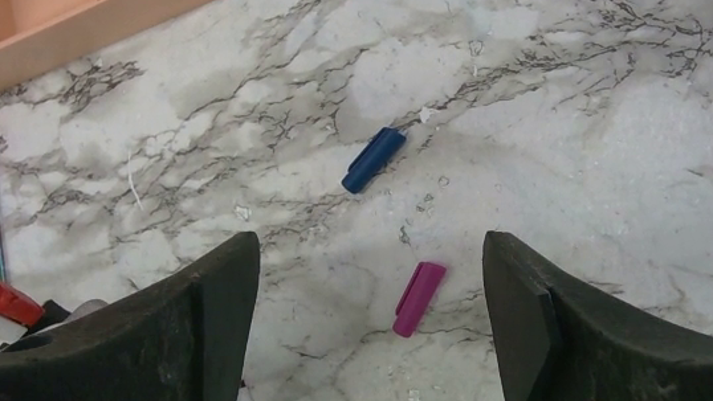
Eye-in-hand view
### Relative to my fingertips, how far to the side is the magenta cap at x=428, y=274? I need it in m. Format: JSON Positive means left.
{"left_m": -0.025}

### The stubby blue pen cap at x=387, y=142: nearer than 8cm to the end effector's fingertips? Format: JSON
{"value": false}

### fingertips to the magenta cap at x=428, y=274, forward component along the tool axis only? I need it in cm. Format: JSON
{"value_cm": 5.0}

